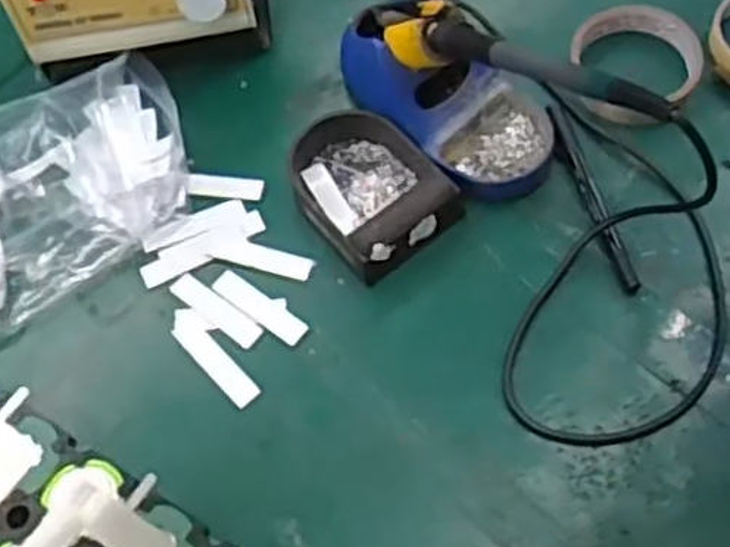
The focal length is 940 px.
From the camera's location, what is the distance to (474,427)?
515mm

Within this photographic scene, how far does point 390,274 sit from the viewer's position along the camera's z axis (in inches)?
21.98

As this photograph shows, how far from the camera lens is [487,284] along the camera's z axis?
55.5cm

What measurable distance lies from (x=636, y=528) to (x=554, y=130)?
24.2 centimetres

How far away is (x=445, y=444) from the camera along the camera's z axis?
51.3 centimetres

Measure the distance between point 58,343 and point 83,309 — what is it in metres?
0.03

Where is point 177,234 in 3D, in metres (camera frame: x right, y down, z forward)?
(-0.112, -0.024, 0.589)

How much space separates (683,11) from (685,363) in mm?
256

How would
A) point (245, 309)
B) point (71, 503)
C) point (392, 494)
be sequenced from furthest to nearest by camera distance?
point (245, 309), point (392, 494), point (71, 503)

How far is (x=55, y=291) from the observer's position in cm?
57.9

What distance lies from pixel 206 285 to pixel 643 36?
1.088ft

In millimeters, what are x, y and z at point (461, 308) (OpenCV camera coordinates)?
(58, 20, 550)

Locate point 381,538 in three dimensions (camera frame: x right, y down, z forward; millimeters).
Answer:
(10, 137, 497)

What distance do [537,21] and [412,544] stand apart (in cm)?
35.1

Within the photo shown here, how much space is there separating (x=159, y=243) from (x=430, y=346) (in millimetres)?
179

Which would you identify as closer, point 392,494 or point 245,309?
point 392,494

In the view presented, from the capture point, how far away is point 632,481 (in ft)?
1.62

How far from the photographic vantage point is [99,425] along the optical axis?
52.7cm

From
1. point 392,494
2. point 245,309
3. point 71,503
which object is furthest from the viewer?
point 245,309

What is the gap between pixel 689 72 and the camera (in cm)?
58.7

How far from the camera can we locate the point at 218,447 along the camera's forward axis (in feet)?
1.72

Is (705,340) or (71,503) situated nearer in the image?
(71,503)

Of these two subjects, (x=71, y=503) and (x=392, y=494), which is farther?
(x=392, y=494)
